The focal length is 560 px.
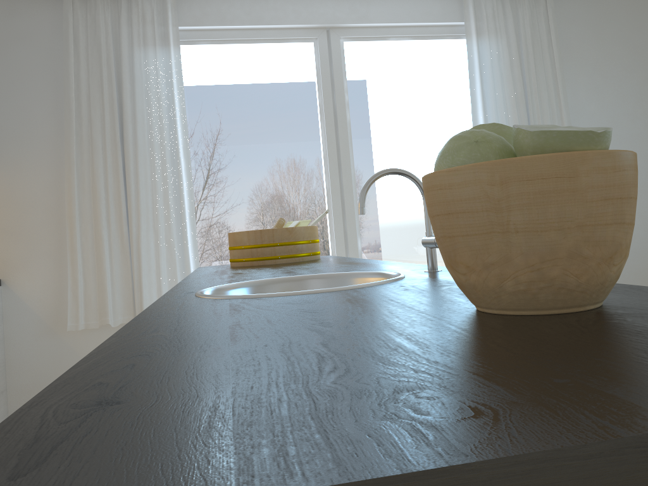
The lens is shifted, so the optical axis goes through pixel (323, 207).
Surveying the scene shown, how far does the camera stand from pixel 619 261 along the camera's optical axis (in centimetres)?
50

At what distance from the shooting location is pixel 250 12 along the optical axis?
3691 millimetres

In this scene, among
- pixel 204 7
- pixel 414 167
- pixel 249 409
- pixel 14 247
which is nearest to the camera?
pixel 249 409

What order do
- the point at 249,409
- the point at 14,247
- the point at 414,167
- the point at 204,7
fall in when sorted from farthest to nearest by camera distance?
the point at 414,167 > the point at 204,7 > the point at 14,247 > the point at 249,409

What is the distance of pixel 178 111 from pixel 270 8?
93 centimetres

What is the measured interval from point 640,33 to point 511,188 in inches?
177

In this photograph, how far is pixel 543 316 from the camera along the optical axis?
500 millimetres

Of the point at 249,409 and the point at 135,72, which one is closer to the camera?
the point at 249,409

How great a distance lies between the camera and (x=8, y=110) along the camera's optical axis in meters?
3.40

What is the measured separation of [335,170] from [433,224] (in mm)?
3223

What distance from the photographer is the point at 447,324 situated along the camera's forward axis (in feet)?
1.65

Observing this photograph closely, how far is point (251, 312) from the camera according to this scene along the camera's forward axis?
2.31ft

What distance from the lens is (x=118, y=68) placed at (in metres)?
3.49

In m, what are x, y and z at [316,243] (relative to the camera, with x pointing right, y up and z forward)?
(-0.03, -0.15, 2.28)

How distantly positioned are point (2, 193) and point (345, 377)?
3.59m

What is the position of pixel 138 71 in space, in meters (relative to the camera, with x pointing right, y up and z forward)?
(-1.15, 0.84, 3.47)

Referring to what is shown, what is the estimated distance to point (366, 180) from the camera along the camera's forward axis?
3847 mm

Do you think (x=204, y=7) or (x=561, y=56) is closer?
(x=204, y=7)

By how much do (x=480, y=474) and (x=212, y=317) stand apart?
52cm

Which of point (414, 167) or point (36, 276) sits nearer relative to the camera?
point (36, 276)

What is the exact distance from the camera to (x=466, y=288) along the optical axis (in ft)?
1.80

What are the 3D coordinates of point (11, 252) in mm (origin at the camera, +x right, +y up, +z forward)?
(-1869, -266, 3346)

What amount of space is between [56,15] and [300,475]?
3890 millimetres
